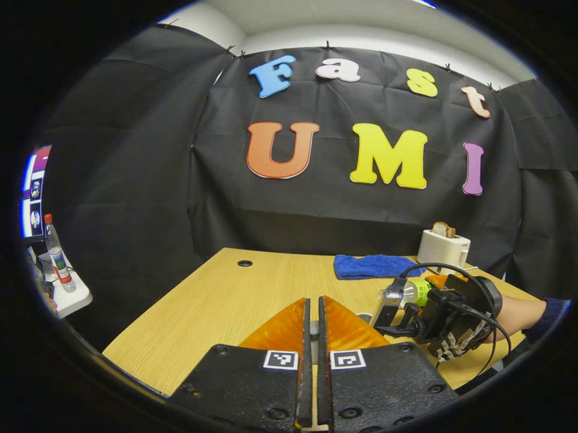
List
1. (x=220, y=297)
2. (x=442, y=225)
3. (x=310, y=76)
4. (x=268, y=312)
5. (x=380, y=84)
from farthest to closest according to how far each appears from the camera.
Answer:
(x=310, y=76) → (x=380, y=84) → (x=442, y=225) → (x=220, y=297) → (x=268, y=312)

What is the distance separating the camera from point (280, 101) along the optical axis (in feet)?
2.531

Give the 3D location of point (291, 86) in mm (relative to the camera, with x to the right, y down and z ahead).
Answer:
(-11, -734, 757)

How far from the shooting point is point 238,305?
38.7 centimetres

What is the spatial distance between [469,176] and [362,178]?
0.553m

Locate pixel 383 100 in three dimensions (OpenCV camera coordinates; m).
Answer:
(0.422, -0.632, 0.667)

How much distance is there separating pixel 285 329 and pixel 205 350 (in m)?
0.258

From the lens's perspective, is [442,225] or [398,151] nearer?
[442,225]

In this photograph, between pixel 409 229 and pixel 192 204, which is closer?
pixel 409 229

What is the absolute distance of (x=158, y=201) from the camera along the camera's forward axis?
644 millimetres

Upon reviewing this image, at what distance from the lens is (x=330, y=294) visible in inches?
18.05

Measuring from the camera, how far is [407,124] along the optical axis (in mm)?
654

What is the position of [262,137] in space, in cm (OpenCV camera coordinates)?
(-12.7, -39.6, 78.4)

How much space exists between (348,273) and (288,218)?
348 mm

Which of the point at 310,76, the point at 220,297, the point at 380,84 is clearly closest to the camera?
the point at 220,297

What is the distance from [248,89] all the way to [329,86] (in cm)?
41.6

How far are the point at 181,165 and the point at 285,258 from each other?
2.102 ft

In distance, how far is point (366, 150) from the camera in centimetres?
70.3

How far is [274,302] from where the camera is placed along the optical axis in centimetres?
41.4

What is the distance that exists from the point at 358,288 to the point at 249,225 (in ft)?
1.693

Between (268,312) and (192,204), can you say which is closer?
(268,312)

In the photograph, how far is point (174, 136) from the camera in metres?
0.665

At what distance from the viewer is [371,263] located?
60.4 cm
